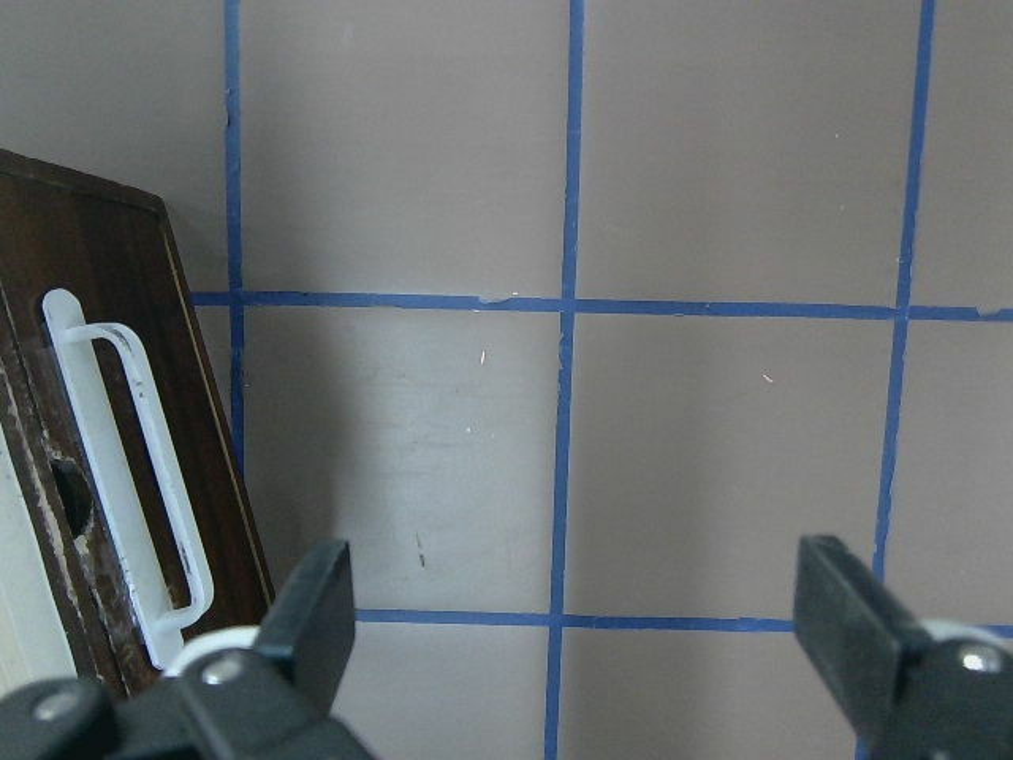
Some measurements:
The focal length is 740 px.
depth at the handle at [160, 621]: 37.9 cm
